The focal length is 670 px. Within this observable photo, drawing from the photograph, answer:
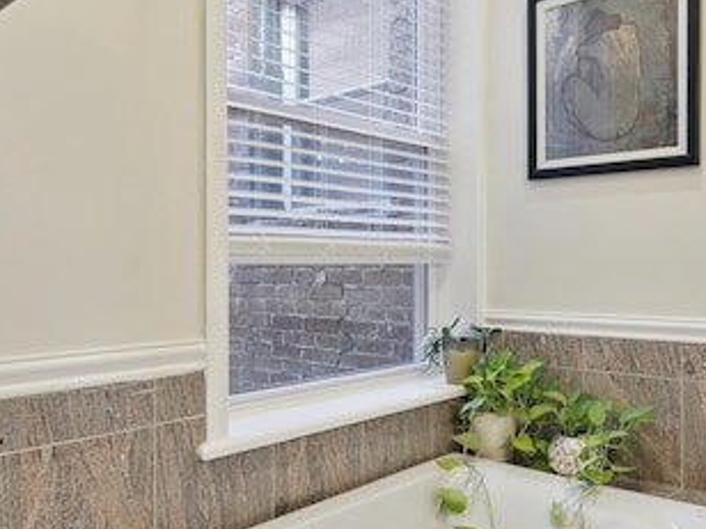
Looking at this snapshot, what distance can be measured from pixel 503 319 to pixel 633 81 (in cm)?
88

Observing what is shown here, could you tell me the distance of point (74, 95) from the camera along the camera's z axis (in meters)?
1.38

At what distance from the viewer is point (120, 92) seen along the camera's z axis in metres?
1.44

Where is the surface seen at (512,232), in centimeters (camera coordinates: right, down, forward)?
(55, -11, 224)

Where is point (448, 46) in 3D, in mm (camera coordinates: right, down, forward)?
(350, -782, 2368)

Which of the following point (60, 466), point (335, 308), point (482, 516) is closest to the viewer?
point (60, 466)

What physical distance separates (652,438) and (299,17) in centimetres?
161

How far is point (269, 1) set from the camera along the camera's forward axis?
190 cm

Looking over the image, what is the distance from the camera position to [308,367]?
2.09 meters

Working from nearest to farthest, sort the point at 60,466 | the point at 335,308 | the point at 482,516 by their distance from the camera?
the point at 60,466
the point at 482,516
the point at 335,308

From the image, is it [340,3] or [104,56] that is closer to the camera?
[104,56]

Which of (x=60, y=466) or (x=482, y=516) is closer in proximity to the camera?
(x=60, y=466)

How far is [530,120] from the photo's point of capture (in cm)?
216

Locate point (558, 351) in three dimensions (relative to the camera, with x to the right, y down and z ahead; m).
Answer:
(0.67, 0.28, 2.10)

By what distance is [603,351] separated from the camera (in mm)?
1991

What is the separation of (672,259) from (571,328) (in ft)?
1.27

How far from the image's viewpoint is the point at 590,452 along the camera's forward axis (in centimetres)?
183

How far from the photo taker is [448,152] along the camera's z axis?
2372mm

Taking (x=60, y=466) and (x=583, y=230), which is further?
(x=583, y=230)

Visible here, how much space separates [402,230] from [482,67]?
2.10 ft

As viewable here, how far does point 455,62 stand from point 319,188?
2.50 feet

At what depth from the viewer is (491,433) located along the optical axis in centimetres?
204

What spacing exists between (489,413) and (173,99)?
129 centimetres
